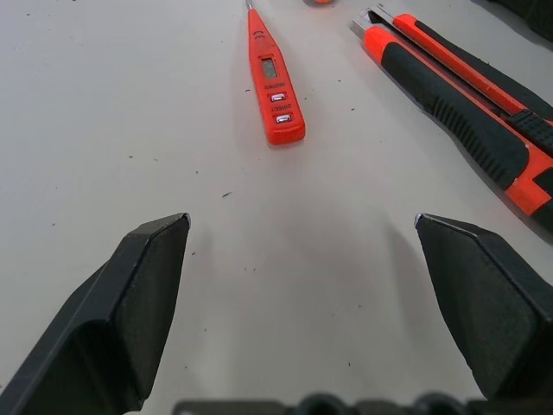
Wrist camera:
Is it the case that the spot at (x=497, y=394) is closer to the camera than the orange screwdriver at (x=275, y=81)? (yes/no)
yes
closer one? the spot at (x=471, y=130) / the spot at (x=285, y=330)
the spot at (x=285, y=330)
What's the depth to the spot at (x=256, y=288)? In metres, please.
0.116 m
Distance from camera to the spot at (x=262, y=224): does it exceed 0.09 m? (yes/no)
yes
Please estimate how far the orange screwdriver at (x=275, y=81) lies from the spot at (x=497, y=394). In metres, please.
0.137 m
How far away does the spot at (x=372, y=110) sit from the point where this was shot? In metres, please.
0.152 m
